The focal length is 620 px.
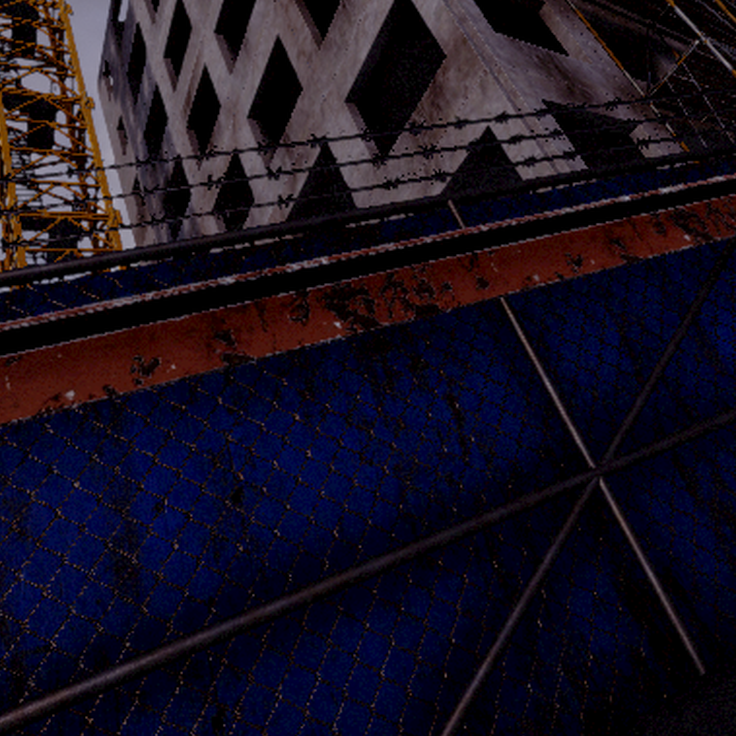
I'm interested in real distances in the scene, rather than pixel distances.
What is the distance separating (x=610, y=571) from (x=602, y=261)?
0.93 meters

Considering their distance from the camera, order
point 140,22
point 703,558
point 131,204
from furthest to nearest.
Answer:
point 131,204 > point 140,22 > point 703,558

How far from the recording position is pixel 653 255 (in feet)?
6.24

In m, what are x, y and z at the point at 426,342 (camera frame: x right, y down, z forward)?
(0.20, -0.09, 2.04)

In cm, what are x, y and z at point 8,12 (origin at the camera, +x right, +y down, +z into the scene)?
(-1245, -1257, 2267)

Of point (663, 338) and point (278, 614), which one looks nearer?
point (278, 614)

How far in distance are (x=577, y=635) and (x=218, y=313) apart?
129 centimetres

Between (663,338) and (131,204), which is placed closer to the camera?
(663,338)

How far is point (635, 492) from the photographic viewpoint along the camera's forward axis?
1.91 m

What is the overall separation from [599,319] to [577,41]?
42.2ft

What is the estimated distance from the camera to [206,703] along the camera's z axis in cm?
155

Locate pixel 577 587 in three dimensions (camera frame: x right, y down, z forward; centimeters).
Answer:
(60, 62, 176)

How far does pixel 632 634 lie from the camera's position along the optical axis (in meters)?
1.72

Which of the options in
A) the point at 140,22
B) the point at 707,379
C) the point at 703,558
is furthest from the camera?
the point at 140,22

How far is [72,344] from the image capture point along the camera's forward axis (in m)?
1.55

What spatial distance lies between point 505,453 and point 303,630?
29.5 inches

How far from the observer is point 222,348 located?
158 cm

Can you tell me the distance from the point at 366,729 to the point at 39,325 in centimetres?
118

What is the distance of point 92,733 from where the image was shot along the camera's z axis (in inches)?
60.2

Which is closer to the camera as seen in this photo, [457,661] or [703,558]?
[457,661]

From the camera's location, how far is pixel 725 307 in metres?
2.30

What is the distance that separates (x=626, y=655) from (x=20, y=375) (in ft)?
5.48

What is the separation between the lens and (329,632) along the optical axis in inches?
65.3
